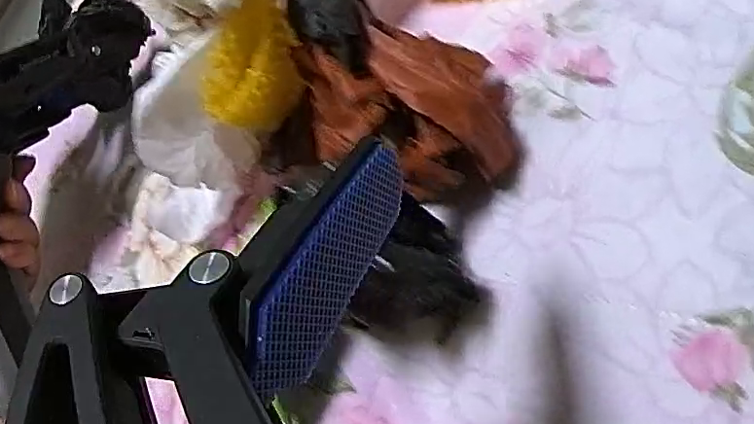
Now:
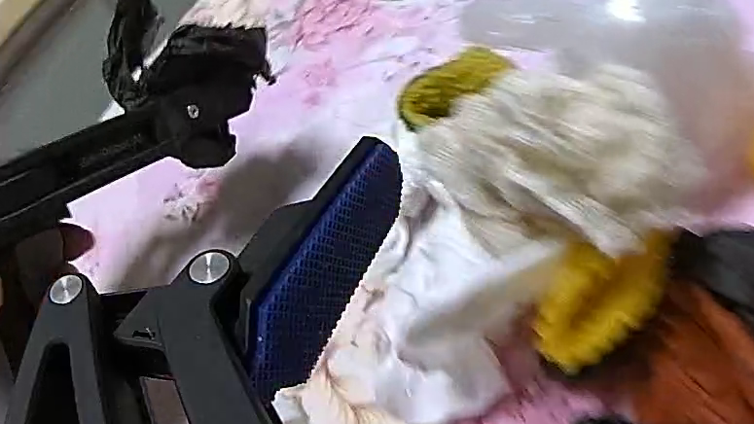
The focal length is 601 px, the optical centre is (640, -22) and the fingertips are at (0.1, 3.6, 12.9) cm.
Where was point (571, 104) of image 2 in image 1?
out of view
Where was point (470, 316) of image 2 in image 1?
[176, 108]
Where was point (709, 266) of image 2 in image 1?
[304, 18]
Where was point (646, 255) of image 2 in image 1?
[246, 9]
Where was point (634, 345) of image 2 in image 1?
[301, 120]
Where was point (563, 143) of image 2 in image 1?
out of view
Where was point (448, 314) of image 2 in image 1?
[154, 104]
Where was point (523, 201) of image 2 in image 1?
out of view
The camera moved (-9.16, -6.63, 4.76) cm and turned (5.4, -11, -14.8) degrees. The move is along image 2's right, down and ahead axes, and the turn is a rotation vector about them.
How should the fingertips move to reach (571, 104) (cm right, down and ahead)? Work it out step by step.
In image 1: out of view, so can't triangulate
Depth ≈ 13.5 cm
Right of the camera = (x - centre x) * depth / focal length = (571 - 640) * 13.5 / 601 = -1.5 cm
Down from the camera = (y - centre y) * depth / focal length = (104 - (-22)) * 13.5 / 601 = 2.8 cm
From the fingertips = (right, down, depth) - fingertips = (-1.5, 2.8, 13.5) - (0.1, 3.6, 12.9) = (-1.6, -0.8, 0.6) cm
Is that point where the fingertips would close? maybe
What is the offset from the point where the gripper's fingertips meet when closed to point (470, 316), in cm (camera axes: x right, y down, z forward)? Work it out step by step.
In image 1: (176, 108)
Lens distortion: too large to triangulate
Depth ≈ 13.8 cm
Right of the camera ≈ -4.6 cm
Down from the camera ≈ 9.1 cm
From the fingertips = (right, down, depth) - fingertips = (-4.6, 9.1, 13.8) - (0.1, 3.6, 12.9) = (-4.7, 5.5, 0.9) cm
Is that point where the fingertips would close? no
